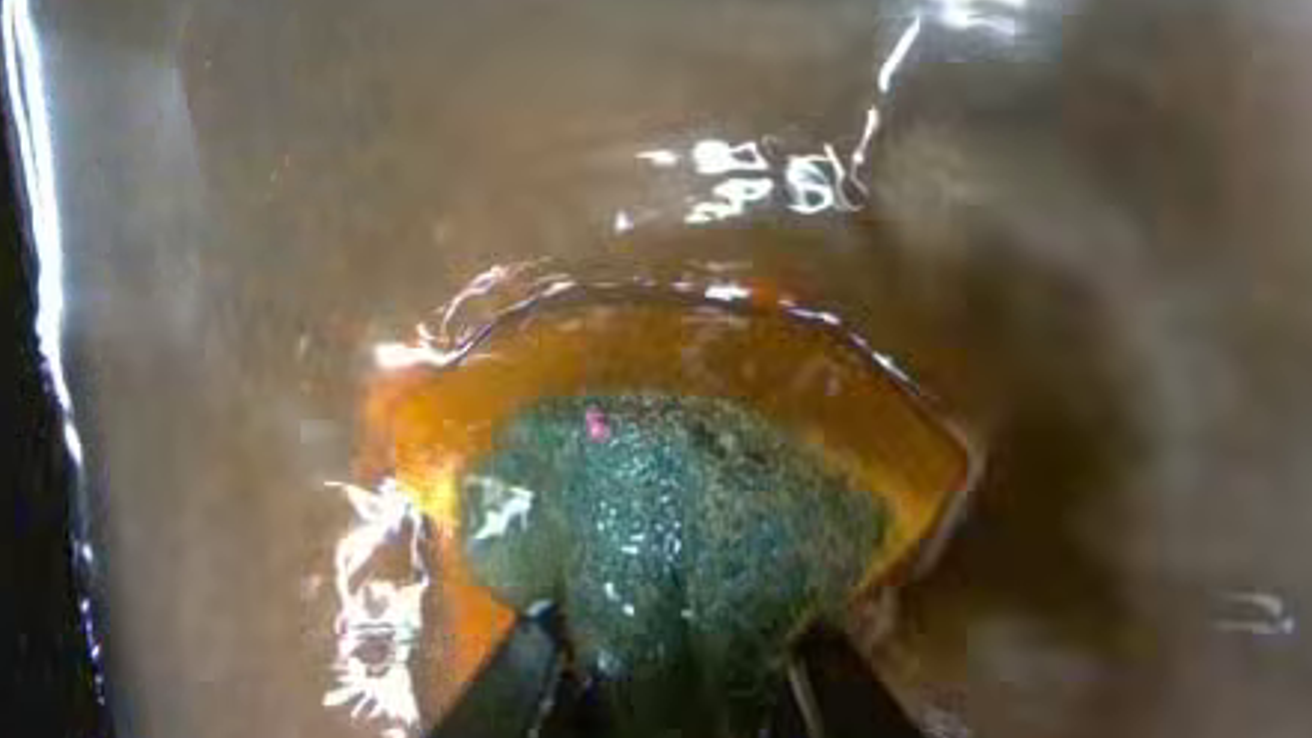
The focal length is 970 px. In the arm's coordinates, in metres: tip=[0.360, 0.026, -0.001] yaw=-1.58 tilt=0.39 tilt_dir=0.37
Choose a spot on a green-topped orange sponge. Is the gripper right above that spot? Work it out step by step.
Green-topped orange sponge: pixel (682, 516)
Spot straight below the gripper: (670, 615)
Offset right in the picture ≈ 0.004 m
Offset up in the picture ≈ 0.016 m
Picture right, in the arm's axes = (cos(yaw), sin(yaw)) = (cos(-1.58), sin(-1.58)) = (-0.009, -1.000)
Picture up, in the arm's axes = (-sin(yaw), cos(yaw)) = (1.000, -0.009)
Move = offset right × picture right + offset up × picture up = 0.004 × (-0.009, -1.000) + 0.016 × (1.000, -0.009) = (0.016, -0.004) m
Target = tip + move = (0.360, 0.026) + (0.016, -0.004) = (0.376, 0.022) m
Distance to move = √(0.016² + (-0.004)²) = 0.016 m
Lined up (within 0.02 m)? 0.016 < 0.02, so yes
